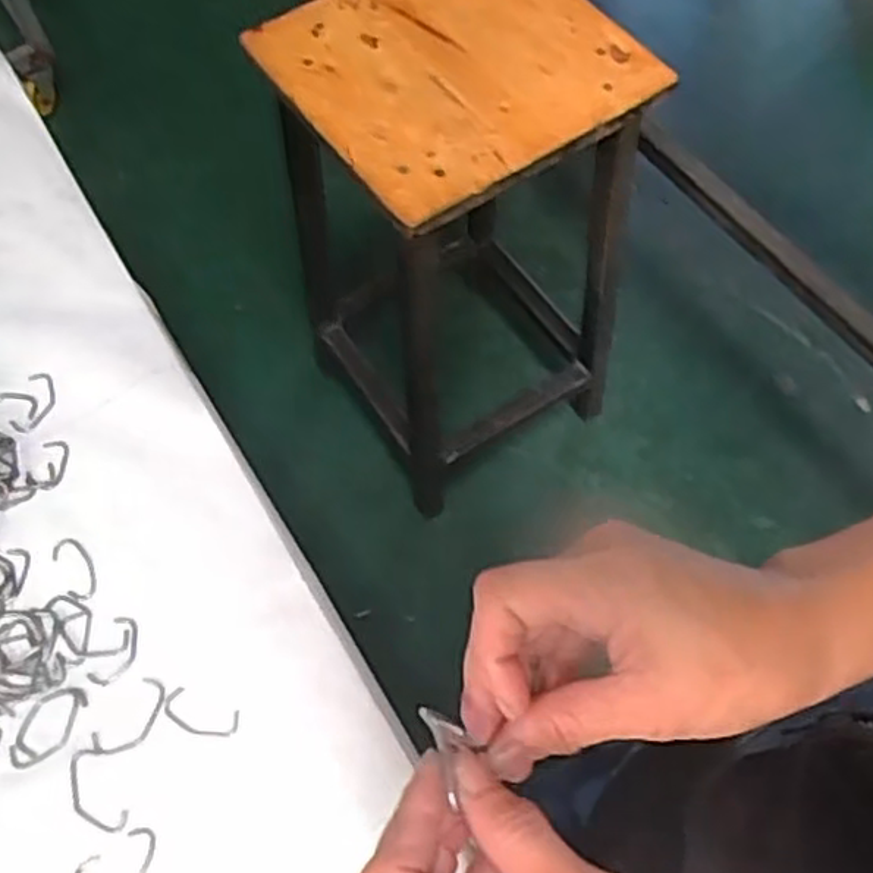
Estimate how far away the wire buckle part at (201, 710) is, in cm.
43.0
